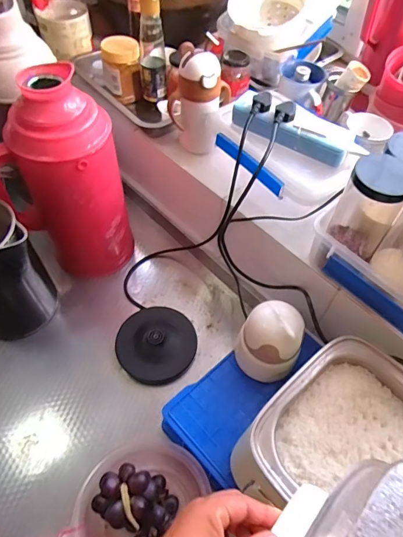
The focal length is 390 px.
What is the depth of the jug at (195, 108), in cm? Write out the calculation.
Opposite edges: (214, 54), (184, 148)
Physical size ≈ 17.0 cm
Size in the image = √((214 − 184)² + (148 − 54)²) = 99 px
Depth = focal length × physical size / size in the image = 390 × 17.0 / 99 = 67.0 cm
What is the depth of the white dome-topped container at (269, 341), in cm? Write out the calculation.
Opposite edges: (283, 301), (256, 381)
Physical size ≈ 12.3 cm
Size in the image = √((283 − 256)² + (381 − 301)²) = 84 px
Depth = focal length × physical size / size in the image = 390 × 12.3 / 84 = 57.1 cm
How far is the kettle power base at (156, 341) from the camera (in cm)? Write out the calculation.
Opposite edges: (115, 345), (197, 345)
Physical size ≈ 14.7 cm
Size in the image = 197 − 115 = 82 px
Depth = focal length × physical size / size in the image = 390 × 14.7 / 82 = 69.9 cm
